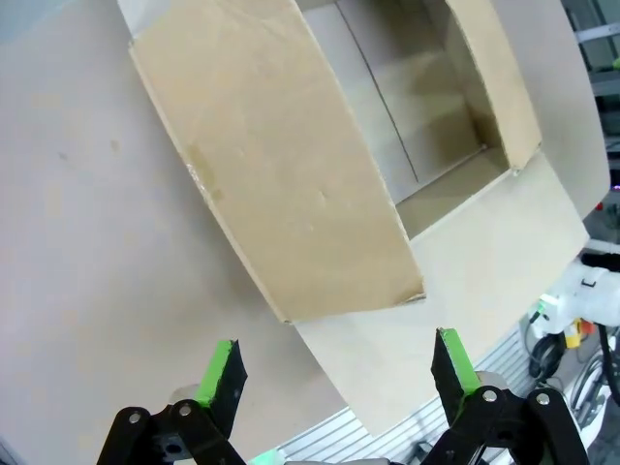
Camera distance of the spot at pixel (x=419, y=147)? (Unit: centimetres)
39.9

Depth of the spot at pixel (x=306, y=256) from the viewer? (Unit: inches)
9.1

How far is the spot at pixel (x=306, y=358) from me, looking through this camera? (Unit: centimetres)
40.0

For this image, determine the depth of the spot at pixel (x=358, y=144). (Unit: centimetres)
18.4

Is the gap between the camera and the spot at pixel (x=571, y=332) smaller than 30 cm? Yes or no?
No

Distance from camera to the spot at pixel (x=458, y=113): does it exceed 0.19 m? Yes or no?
Yes

